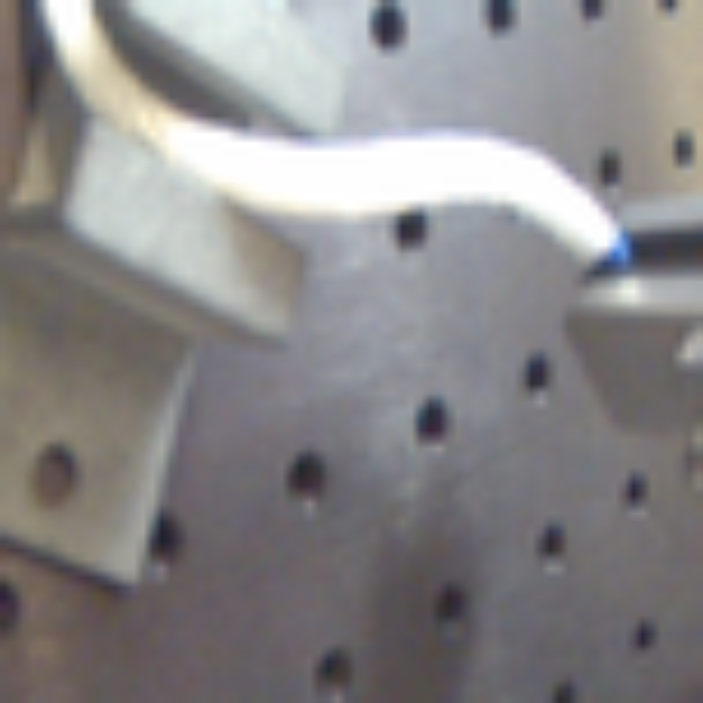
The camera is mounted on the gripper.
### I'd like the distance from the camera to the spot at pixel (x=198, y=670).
13.9 centimetres

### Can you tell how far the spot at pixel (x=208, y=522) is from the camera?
13.8 centimetres

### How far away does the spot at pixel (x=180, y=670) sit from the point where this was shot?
13.7 centimetres

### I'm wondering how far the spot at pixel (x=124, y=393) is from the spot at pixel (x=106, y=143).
3.5 centimetres

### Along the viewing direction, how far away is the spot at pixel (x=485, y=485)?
16.8 centimetres

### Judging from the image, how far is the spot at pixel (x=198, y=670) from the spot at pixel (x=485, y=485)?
5.7 centimetres

